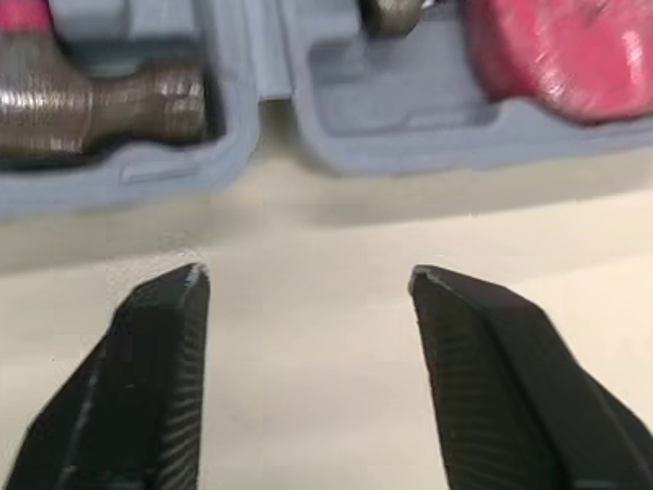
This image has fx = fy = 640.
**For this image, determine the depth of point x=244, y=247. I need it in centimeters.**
14.4 cm.

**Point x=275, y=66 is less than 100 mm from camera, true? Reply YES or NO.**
NO.

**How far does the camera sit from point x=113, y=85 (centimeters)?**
12.7 cm.

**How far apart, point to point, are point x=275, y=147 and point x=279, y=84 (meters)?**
0.019 m.

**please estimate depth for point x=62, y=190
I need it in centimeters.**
12.0 cm.

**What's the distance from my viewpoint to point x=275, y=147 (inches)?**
5.9 in.

